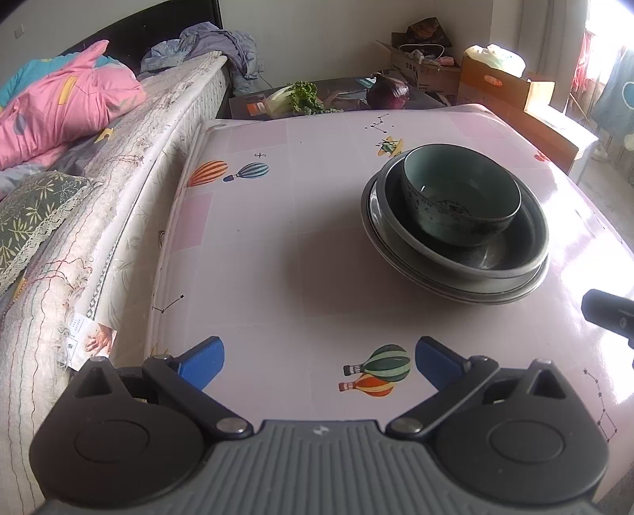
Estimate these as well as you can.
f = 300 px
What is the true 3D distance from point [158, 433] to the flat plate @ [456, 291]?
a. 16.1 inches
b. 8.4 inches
b
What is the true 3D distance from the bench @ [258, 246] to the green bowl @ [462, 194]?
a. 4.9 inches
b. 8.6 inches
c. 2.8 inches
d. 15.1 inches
b
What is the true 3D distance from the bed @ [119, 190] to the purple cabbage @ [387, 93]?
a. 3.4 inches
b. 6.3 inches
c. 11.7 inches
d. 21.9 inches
d
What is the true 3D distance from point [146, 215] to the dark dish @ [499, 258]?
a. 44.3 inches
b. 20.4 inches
b
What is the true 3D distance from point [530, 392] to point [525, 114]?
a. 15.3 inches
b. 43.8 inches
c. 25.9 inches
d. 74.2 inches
b
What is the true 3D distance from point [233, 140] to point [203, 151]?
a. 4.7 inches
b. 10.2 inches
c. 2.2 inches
c
